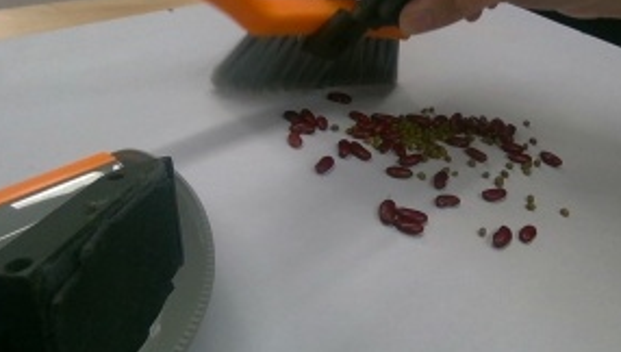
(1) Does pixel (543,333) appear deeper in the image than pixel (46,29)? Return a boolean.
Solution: False
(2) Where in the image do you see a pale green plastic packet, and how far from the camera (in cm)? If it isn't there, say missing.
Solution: missing
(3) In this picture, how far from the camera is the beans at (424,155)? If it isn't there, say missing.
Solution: 30.2 cm
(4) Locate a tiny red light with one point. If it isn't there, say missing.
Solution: missing
